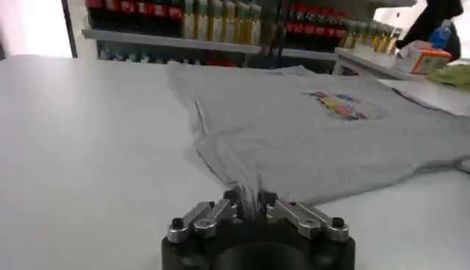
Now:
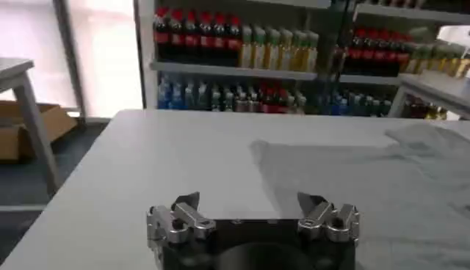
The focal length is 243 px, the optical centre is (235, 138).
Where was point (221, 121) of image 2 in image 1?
[135, 70]
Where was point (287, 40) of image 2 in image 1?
[230, 11]
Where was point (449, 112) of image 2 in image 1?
hidden
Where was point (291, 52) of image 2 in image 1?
[235, 24]
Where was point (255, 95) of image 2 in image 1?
hidden
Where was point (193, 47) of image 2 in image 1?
[131, 14]
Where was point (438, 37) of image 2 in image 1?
[374, 19]
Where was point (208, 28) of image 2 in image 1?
out of view
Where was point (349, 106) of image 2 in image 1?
hidden
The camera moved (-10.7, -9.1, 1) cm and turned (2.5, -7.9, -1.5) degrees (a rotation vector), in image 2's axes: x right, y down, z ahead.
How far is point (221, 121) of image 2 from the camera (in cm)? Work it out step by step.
Match in image 1: (135, 70)
Lens distortion: small
Corrected for the turn = (135, 70) rotated by (-2.5, 7.9, 1.5) degrees = (175, 82)
Shift in x = 175 - 221 = -46 px
Pixels from centre = 175 - 235 = -60 px
Depth = (focal length * move right - pixels from centre * move ahead) / shift = (243 * (-10.7) - (-60) * 1) / (-46) = (-2600.1 - (-60)) / (-46) = -2540.1 / (-46) = 55.2 cm
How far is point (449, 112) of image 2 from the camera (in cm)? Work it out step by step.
Match in image 1: hidden, so can't triangulate
Depth by eye ~ 160.3 cm
